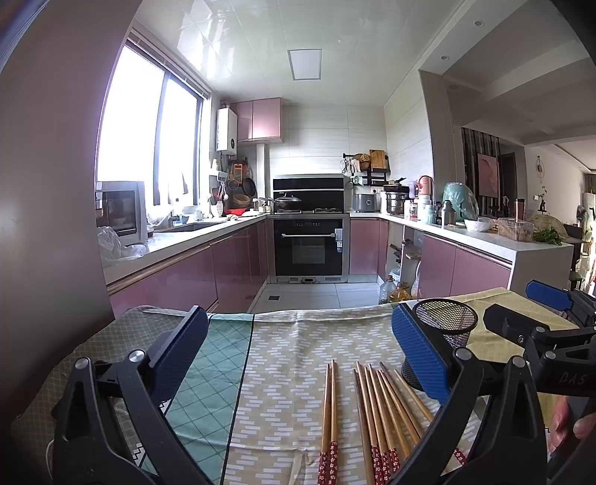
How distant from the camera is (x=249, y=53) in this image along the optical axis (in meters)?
1.48

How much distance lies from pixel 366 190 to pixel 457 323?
9.204 ft

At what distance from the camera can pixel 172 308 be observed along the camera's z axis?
0.74 metres

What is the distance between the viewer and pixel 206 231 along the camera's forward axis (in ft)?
3.83

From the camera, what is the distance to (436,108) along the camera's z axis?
5.013ft

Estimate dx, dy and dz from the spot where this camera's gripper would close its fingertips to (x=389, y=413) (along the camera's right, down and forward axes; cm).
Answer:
(10.1, 15.8, 5.8)

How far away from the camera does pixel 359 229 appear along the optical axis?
2.45 metres

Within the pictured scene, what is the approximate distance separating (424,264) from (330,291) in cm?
119.9

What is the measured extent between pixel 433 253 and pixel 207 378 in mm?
1343

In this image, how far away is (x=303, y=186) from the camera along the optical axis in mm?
2824

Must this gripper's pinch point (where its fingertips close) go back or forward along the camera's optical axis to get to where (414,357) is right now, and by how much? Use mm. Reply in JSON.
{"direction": "back", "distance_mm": 51}

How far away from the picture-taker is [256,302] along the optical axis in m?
2.14

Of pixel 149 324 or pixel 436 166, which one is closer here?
pixel 149 324

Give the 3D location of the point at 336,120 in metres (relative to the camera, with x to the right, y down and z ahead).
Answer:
(0.498, -1.630, 2.762)

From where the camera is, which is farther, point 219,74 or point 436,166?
point 219,74

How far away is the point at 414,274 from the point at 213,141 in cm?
242.9

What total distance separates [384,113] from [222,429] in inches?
133.77

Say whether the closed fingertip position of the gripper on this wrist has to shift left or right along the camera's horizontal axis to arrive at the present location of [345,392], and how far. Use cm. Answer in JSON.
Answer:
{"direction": "right", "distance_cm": 5.8}

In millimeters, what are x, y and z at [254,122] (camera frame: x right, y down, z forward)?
(-566, -1494, 2577)

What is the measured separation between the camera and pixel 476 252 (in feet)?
2.54

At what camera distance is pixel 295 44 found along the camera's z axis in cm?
138.7

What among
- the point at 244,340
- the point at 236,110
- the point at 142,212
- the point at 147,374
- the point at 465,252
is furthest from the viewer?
the point at 236,110

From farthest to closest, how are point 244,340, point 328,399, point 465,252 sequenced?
point 465,252 → point 244,340 → point 328,399

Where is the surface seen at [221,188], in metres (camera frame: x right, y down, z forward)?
(-0.869, -0.583, 2.407)

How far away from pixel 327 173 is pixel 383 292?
1.75 meters

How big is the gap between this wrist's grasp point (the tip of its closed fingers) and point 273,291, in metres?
2.35

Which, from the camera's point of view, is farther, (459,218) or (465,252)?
(459,218)
